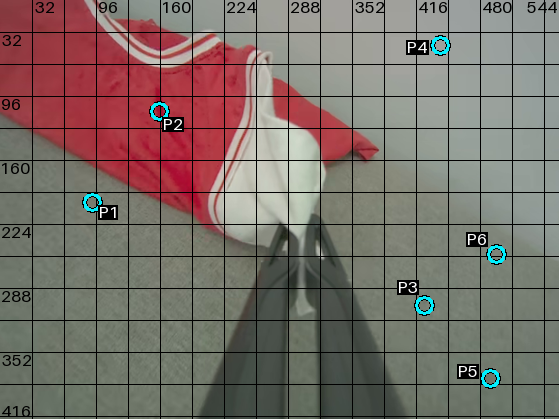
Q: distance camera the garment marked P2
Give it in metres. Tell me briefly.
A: I'd estimate 0.247 m.
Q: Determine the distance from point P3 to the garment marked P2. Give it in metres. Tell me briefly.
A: Looks like 0.275 m.
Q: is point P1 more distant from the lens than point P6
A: No
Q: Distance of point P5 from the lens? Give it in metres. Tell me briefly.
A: Close to 0.199 m.
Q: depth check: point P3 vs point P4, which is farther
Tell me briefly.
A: Point P4 is the farther one.
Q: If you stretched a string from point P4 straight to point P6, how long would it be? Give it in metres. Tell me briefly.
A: ~0.241 m
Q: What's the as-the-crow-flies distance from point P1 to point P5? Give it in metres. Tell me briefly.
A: Roughly 0.321 m.
